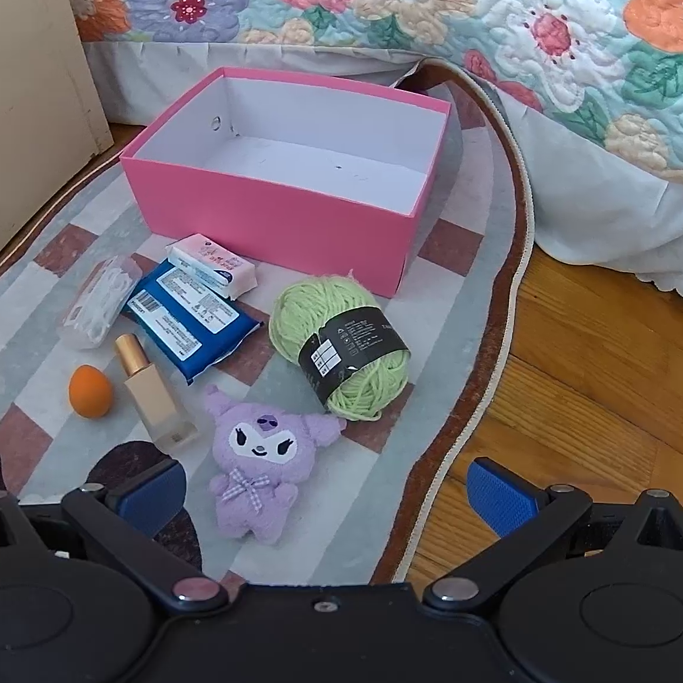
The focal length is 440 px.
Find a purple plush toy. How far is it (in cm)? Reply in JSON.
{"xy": [266, 448], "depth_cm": 29.8}
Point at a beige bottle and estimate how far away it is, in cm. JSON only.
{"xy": [169, 424], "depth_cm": 31.3}
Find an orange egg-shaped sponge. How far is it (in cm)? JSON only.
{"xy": [90, 390], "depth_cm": 32.3}
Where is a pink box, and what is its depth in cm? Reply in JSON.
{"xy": [302, 172], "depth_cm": 48.4}
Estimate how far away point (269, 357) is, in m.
0.373
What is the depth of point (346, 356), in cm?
29.3
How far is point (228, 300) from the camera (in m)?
0.383
